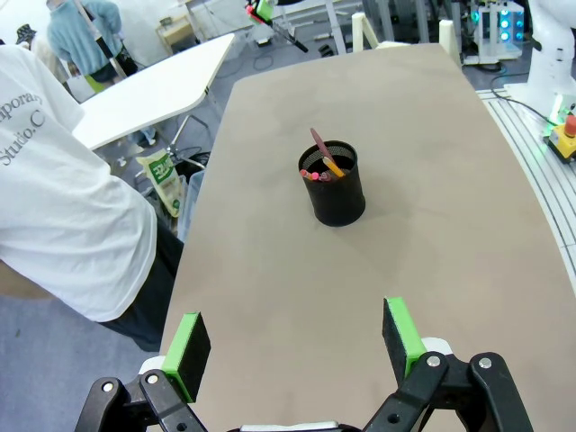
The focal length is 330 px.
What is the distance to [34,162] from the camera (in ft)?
1.452

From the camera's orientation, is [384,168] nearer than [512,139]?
Yes

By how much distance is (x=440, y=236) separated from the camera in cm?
43.0

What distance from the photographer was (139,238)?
0.667m

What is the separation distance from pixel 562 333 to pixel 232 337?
446 millimetres

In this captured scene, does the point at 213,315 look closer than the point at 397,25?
Yes

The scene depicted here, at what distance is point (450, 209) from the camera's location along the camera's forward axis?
1.471 feet

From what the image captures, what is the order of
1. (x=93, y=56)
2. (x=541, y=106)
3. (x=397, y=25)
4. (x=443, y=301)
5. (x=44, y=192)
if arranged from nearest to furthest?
(x=443, y=301) < (x=44, y=192) < (x=541, y=106) < (x=93, y=56) < (x=397, y=25)

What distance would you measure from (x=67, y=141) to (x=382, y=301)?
0.638 m

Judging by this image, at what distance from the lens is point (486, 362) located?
0.086 metres

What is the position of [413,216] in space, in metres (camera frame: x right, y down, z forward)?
(0.182, -0.013, 0.462)

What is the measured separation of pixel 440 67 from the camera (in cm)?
67.0

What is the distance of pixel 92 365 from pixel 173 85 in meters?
1.612

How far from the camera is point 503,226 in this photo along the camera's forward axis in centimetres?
40.3

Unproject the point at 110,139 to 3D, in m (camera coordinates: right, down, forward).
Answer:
(-0.639, -0.300, 1.003)

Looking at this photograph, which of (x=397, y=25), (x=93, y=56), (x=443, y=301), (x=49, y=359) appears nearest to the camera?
(x=443, y=301)

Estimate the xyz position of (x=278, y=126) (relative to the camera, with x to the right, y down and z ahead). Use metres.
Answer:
(-0.027, -0.215, 0.691)

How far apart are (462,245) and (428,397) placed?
0.390 meters

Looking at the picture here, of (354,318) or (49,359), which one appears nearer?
(354,318)

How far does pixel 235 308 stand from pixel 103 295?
35.4cm

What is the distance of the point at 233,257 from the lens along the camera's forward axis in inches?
20.20

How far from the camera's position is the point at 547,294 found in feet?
1.071

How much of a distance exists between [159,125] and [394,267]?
303.3 centimetres
